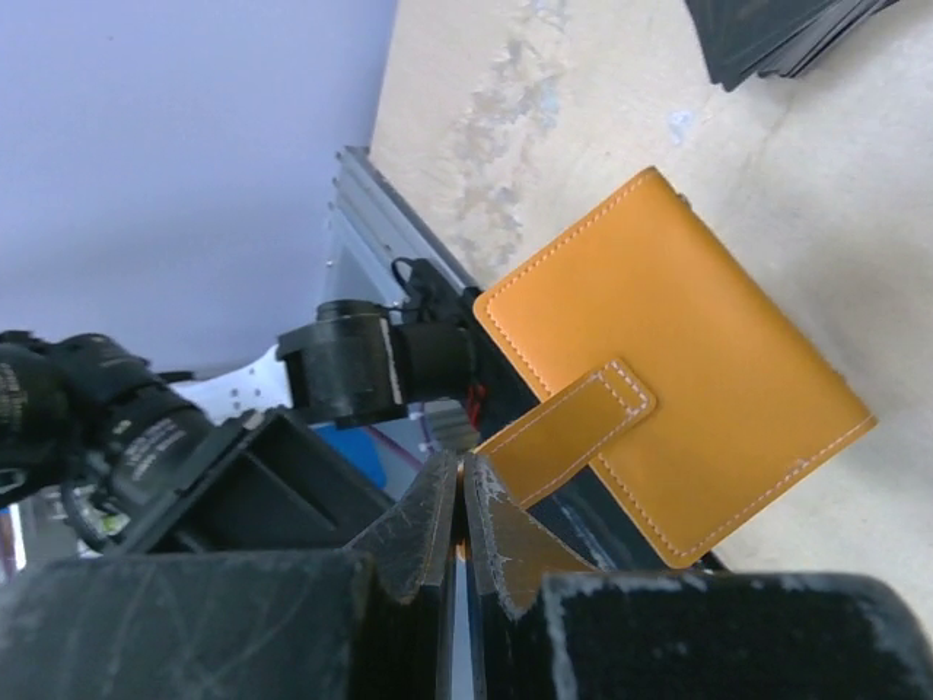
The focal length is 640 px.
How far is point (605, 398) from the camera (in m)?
0.18
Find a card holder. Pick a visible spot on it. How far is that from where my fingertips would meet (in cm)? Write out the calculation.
Where the fingertips would meet: at (462, 471), depth ≈ 14.8 cm
Card holder: at (633, 306), depth ≈ 18.4 cm
Forward = object depth − fingertip depth = 18.4 − 14.8 = 3.6 cm
Right of the fingertips ≈ 4.9 cm
Down from the fingertips ≈ -4.1 cm
Straight-line distance = √(forward² + right² + down²) = √(3.6² + 4.9² + (-4.1)²) = 7.3 cm
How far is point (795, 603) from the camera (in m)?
0.03
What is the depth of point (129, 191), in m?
0.59
